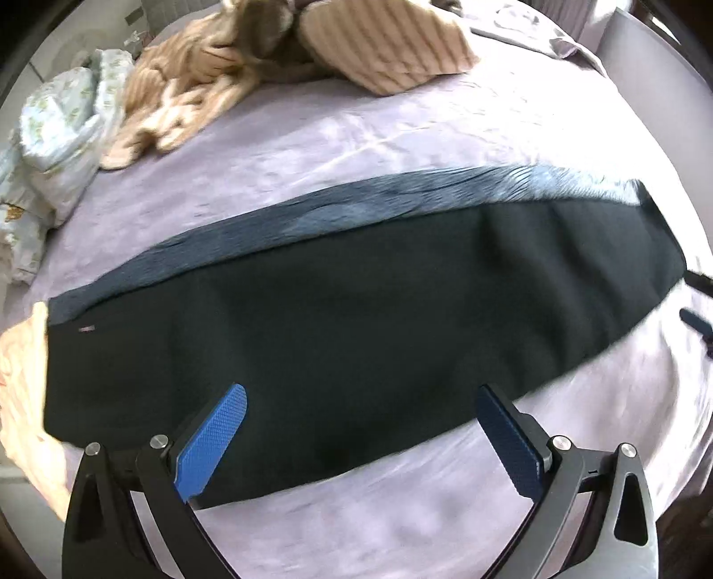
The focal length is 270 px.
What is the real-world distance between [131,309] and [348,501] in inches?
9.11

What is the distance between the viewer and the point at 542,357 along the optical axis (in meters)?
0.15

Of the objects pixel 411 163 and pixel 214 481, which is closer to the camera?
pixel 214 481

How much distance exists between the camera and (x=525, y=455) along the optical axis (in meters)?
0.06

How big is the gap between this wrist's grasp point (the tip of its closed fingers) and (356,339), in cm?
3.4

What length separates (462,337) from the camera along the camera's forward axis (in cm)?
15.9

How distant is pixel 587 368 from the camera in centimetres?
15.3

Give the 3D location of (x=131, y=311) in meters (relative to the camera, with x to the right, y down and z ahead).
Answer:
(-0.198, 0.007, 0.181)

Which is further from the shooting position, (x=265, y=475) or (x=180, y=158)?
(x=180, y=158)

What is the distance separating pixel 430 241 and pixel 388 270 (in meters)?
0.04

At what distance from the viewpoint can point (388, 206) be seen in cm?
19.4

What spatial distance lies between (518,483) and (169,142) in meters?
0.42

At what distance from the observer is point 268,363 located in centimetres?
16.2

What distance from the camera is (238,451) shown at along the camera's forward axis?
5.76 inches

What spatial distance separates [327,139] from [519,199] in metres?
0.18

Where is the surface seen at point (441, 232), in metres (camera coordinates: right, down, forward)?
(0.061, -0.051, 0.188)

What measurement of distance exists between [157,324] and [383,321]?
0.17 m

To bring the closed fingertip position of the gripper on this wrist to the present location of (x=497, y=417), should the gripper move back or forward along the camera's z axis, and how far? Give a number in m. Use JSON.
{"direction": "back", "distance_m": 0.044}

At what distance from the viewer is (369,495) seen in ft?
0.47

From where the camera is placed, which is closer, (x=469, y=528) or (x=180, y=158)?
(x=469, y=528)

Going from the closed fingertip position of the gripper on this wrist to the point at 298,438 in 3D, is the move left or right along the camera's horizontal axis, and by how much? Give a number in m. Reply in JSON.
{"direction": "left", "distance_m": 0.035}

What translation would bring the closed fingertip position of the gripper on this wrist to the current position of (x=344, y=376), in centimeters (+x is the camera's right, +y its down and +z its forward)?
(-0.8, 0.7, 2.6)

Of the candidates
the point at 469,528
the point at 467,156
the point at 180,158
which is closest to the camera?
the point at 469,528

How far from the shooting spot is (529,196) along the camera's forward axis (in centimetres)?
19.1

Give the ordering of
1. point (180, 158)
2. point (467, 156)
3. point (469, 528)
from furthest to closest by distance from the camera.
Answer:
point (180, 158), point (467, 156), point (469, 528)

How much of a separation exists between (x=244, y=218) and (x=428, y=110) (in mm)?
206

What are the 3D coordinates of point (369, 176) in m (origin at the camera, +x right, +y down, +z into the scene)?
(0.009, -0.100, 0.201)
